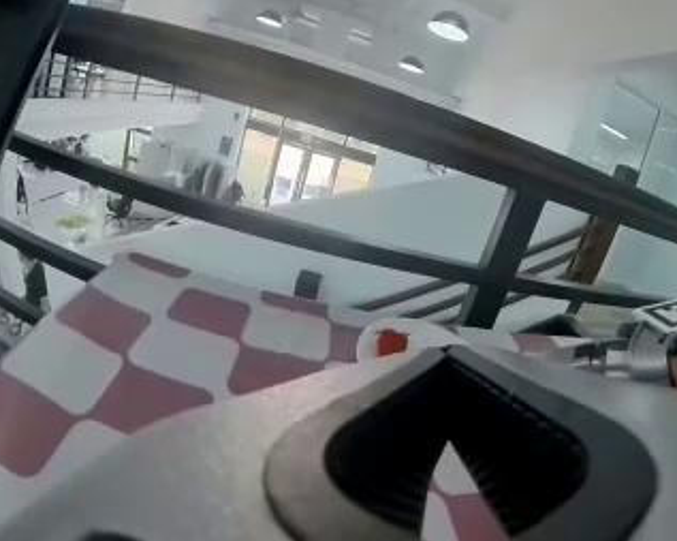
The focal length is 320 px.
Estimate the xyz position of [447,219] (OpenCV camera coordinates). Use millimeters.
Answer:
(719, -332, 2061)

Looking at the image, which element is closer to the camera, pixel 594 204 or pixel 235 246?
pixel 594 204

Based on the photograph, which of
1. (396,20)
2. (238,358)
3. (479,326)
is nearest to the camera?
(238,358)

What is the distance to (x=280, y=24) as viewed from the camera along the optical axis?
499.0cm

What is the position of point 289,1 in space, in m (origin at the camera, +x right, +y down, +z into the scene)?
(-1.205, -4.727, 4.766)

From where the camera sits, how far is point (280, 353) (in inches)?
14.78

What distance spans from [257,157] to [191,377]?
667.3 cm

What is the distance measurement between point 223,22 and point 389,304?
6.216 meters

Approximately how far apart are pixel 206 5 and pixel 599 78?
22.185 ft

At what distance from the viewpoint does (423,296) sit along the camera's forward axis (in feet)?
7.409

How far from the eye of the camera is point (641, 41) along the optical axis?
4.798 feet

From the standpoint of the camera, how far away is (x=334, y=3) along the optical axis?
466.3cm

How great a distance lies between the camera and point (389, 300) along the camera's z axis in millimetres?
2219

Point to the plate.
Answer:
(411, 336)

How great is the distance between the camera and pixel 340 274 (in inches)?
90.37

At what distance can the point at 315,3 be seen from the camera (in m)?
4.726

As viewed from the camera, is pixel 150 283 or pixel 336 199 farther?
pixel 336 199

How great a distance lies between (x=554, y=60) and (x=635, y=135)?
5.193 ft
